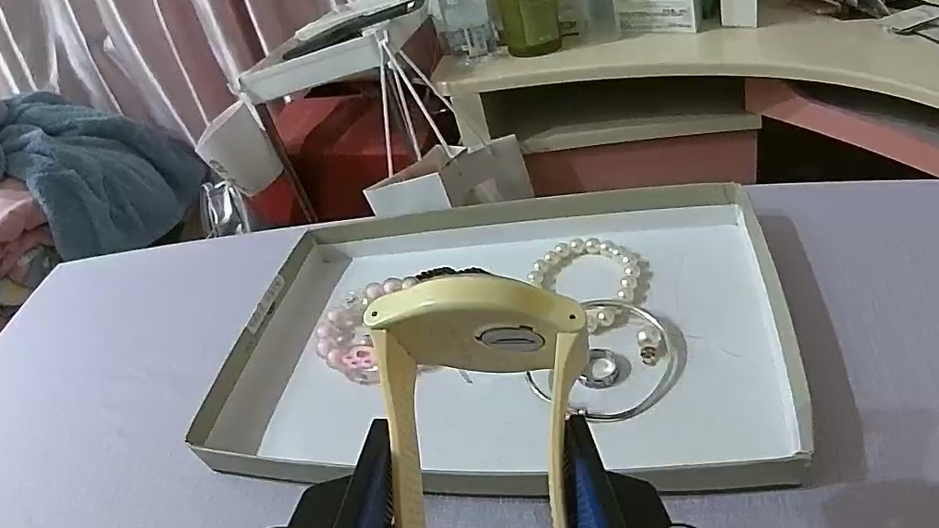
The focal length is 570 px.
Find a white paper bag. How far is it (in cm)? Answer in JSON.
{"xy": [452, 176], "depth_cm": 65.9}
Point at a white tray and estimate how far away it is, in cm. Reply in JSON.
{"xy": [277, 414], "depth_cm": 30.6}
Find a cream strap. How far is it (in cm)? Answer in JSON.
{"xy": [468, 322], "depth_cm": 11.9}
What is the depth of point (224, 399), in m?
0.301
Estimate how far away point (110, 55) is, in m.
1.044
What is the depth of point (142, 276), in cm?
49.1
